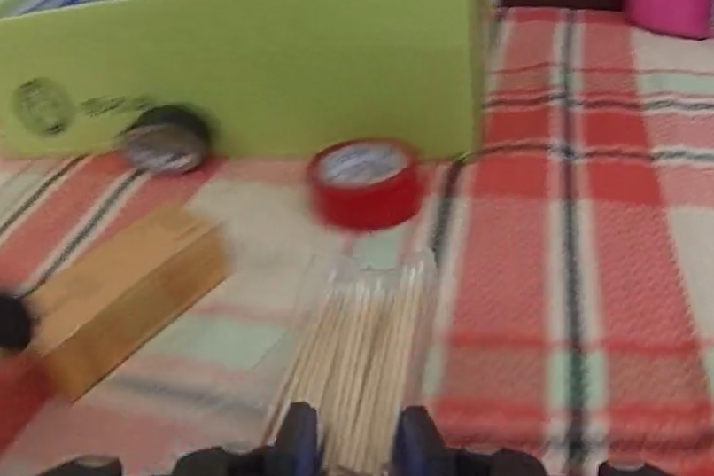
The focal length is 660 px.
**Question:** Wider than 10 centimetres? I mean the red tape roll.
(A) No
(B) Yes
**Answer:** A

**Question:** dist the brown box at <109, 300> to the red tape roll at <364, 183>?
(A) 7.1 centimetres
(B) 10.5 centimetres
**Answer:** B

